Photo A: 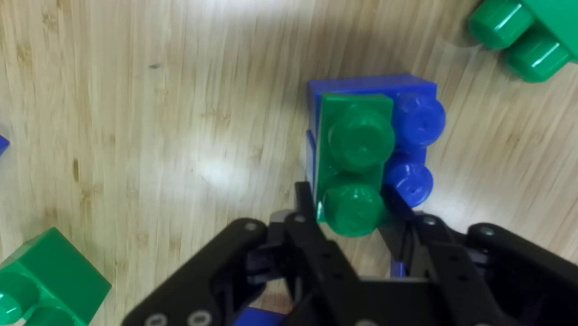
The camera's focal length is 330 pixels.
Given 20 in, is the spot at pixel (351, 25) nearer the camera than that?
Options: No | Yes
Yes
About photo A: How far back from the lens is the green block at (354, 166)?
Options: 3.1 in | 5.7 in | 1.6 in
5.7 in
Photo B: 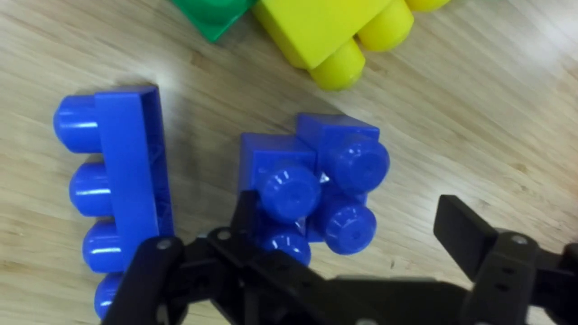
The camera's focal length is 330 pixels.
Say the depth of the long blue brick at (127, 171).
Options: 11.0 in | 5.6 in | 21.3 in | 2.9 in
5.6 in
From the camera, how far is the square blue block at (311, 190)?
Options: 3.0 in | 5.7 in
5.7 in
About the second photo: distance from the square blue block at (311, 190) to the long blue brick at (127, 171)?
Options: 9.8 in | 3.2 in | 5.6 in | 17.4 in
3.2 in
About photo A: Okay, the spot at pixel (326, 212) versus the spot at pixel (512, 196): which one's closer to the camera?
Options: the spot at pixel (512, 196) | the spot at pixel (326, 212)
the spot at pixel (326, 212)
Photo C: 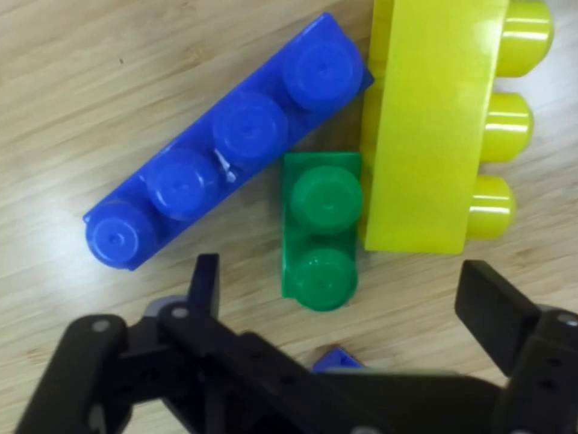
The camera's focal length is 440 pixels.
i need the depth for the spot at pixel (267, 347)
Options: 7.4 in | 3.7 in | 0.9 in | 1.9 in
3.7 in
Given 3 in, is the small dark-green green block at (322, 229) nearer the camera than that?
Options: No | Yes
No
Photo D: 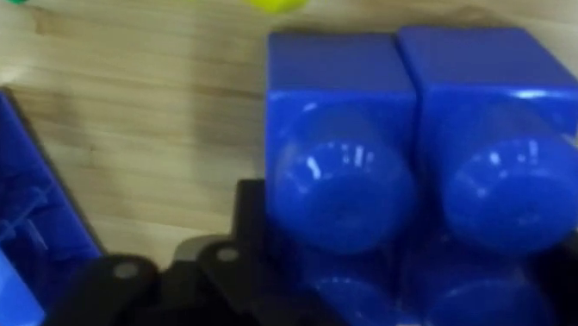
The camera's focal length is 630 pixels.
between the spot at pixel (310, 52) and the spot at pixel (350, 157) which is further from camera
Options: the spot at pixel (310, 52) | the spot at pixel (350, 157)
the spot at pixel (310, 52)
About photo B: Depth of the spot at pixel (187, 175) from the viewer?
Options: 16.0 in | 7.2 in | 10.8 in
7.2 in
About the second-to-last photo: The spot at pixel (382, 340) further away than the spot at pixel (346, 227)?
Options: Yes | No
Yes
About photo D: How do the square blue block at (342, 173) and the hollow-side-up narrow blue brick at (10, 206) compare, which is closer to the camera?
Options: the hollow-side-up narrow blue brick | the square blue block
the square blue block
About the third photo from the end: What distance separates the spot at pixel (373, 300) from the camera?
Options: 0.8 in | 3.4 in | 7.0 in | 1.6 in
3.4 in
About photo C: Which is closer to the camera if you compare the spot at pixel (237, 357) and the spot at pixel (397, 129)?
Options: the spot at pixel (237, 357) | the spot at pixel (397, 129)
the spot at pixel (237, 357)
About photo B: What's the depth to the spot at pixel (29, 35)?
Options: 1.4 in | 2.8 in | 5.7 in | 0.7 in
5.7 in
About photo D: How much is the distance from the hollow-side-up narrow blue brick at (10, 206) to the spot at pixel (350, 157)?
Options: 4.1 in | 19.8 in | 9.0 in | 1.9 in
4.1 in
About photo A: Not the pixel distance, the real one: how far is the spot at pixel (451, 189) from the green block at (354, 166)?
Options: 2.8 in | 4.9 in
4.9 in
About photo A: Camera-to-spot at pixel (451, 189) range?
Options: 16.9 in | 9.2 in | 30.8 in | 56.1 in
9.2 in
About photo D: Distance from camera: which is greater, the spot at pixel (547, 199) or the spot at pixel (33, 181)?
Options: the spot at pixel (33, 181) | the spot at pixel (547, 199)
the spot at pixel (33, 181)
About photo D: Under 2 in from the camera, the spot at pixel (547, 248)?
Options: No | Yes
No
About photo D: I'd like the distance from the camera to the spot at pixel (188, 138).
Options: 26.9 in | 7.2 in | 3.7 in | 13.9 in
7.2 in
